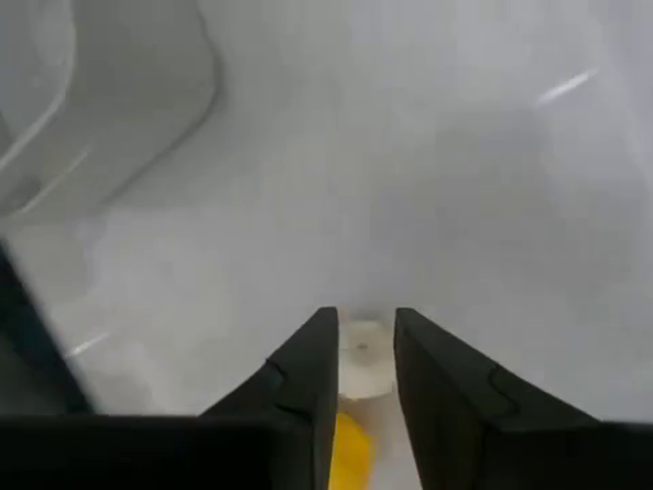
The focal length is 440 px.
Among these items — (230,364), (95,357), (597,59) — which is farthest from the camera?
(95,357)

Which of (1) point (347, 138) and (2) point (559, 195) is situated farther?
(1) point (347, 138)

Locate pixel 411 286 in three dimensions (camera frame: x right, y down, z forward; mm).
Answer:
(35, 17, 181)

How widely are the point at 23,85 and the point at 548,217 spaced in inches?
10.08

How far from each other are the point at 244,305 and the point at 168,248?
0.160 feet

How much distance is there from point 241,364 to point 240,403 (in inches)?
6.59

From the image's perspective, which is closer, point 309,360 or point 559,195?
point 309,360

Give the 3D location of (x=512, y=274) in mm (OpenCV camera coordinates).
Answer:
(70, 11, 166)

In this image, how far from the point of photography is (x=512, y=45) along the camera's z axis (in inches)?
5.86

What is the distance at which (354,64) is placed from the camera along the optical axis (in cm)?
16.8

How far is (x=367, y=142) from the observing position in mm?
173

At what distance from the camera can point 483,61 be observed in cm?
15.3

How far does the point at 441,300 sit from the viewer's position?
17.8 cm

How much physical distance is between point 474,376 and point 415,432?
0.083ft

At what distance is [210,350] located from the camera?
22.5cm

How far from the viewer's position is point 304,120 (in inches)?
7.10

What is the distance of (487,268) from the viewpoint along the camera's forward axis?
16.9 centimetres
